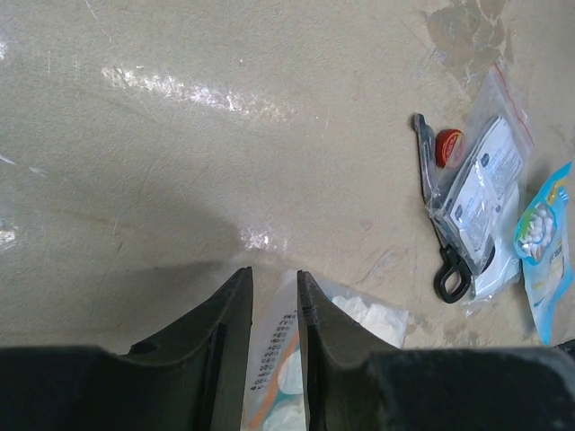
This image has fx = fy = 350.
Prompt: Which direction and how far sideways to align the fingertips with the blue packet located at (542, 247)? Give it in centimeters. Roughly is fine.
Response: right: 22

Prompt: Along the gripper's pointing direction, how far is the fingertip plane from the blue packet located at (542, 247)? Give it in centimeters. Roughly is fine. Just the number.
Response: 10

